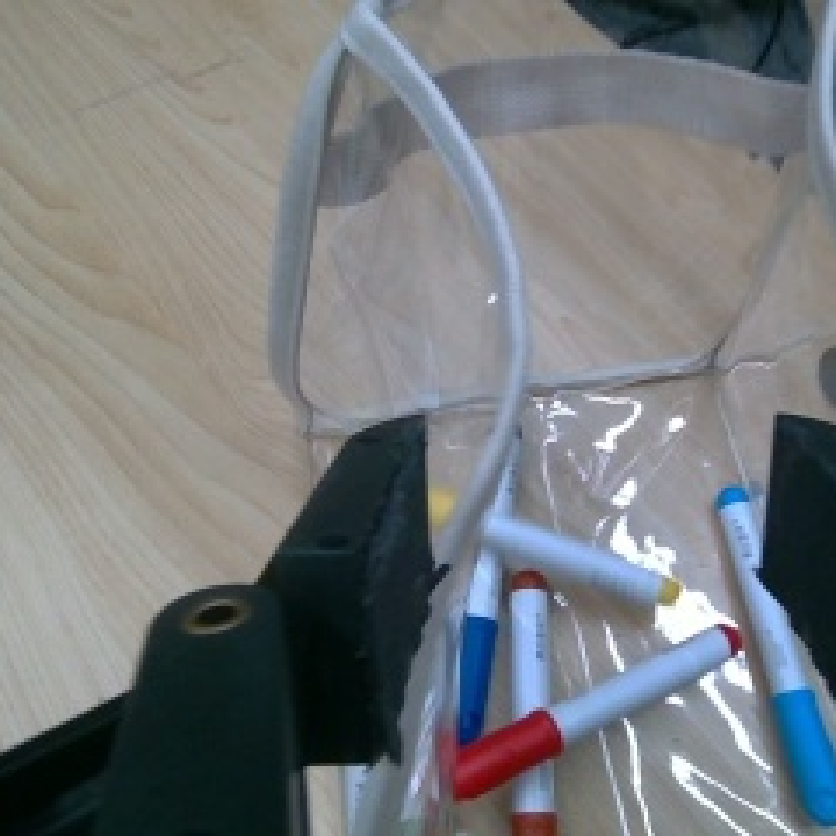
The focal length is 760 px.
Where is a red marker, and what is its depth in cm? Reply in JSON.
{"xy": [517, 747], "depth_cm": 25.9}
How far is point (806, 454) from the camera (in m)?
0.091
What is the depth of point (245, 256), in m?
0.384
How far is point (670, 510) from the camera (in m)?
0.340
